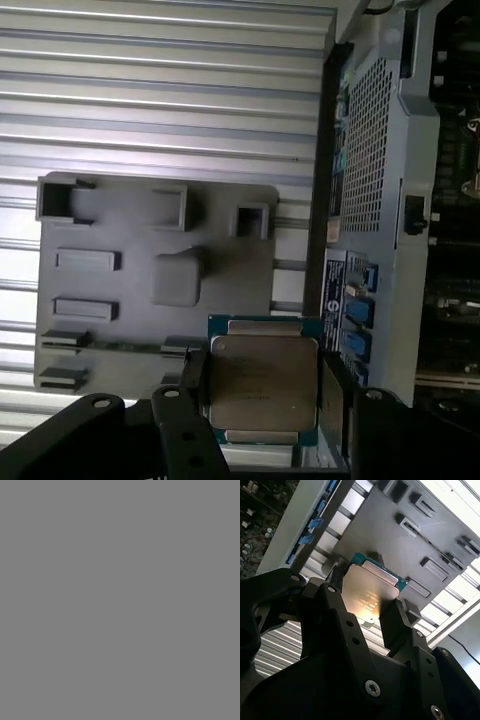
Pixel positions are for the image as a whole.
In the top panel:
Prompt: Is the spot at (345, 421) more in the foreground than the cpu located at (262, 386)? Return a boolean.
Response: True

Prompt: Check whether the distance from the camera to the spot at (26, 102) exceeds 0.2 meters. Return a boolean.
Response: True

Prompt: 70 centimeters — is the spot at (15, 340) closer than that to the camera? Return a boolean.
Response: True

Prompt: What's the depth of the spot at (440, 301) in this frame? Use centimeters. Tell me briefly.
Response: Along the camera's viewing axis, the spot at (440, 301) is 29.3 centimeters out.

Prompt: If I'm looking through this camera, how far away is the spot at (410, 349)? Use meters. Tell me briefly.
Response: Measured from the camera, the spot at (410, 349) is 0.202 meters away.

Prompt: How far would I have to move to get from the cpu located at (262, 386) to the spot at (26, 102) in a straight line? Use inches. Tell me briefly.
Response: The cpu located at (262, 386) and the spot at (26, 102) are 13.9 inches apart.

